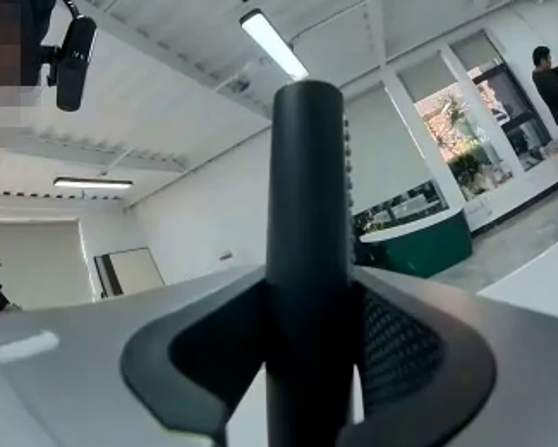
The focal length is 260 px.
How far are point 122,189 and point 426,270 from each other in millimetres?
5063

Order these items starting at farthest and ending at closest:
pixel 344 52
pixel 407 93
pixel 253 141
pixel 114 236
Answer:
pixel 114 236, pixel 253 141, pixel 407 93, pixel 344 52

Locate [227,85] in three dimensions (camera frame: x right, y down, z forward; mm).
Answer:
(-605, -1468, 2539)

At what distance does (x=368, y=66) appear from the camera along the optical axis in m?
3.003

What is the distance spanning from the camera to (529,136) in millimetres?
2508

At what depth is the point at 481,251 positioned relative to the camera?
2.393 meters

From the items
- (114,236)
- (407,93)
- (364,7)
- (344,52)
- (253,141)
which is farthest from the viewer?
(114,236)

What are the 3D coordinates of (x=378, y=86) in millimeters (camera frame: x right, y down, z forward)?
(1458, -1946, 3218)

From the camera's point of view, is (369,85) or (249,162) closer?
(369,85)

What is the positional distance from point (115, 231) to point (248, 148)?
127.11 inches

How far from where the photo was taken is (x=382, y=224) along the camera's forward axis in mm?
3526

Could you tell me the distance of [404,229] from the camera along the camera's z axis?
9.154 ft

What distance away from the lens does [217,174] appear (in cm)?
430.3

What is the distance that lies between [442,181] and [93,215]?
594.7 centimetres

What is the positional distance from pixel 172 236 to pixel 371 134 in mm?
3899

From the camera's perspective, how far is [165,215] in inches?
191.82

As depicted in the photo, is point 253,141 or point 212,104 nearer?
point 212,104

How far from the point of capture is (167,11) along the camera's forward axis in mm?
1425

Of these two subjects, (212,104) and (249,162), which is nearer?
(212,104)

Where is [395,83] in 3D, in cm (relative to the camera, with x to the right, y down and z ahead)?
(163.5, -189.2, 299.5)

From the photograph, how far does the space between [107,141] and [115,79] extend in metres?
1.229

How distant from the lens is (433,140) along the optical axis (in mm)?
2927

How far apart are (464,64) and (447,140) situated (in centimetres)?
122.5
